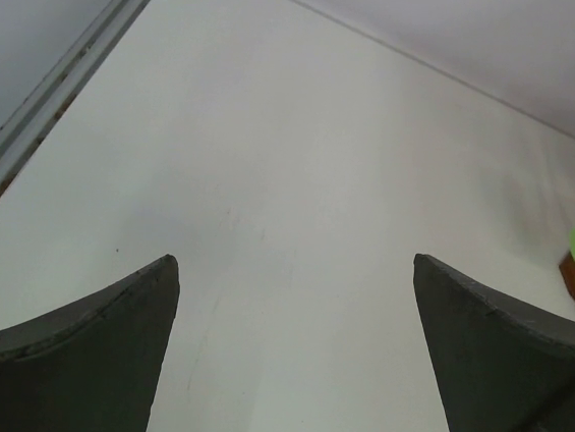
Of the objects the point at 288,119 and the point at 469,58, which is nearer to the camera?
the point at 288,119

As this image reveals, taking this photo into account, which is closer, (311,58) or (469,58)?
(311,58)

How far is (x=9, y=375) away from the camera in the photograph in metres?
0.064

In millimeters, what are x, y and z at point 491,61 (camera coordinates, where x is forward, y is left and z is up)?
(698, -368, 279)

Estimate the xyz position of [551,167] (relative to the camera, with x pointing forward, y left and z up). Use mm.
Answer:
(682, -469, 86)

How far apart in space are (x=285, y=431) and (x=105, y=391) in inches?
12.10

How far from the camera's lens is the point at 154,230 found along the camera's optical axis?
0.408 metres

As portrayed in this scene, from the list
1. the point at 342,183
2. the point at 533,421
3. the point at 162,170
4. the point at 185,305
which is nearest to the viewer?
the point at 533,421

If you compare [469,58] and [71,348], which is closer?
[71,348]

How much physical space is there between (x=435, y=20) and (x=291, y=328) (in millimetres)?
572

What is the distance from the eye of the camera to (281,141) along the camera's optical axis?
0.516 metres

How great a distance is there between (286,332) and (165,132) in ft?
0.872

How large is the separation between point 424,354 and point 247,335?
0.662 ft

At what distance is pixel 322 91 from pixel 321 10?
0.194 m

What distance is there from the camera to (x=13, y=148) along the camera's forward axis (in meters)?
0.414

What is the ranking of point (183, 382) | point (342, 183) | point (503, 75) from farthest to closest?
point (503, 75), point (342, 183), point (183, 382)

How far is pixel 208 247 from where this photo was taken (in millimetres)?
417

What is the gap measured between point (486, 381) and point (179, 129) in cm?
44.6

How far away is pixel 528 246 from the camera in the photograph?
571mm

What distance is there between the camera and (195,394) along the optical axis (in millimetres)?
350

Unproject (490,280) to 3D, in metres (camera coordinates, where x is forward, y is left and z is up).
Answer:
(0.515, -0.270, -0.086)

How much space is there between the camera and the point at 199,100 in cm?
50.6

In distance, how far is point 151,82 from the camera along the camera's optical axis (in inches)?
19.53
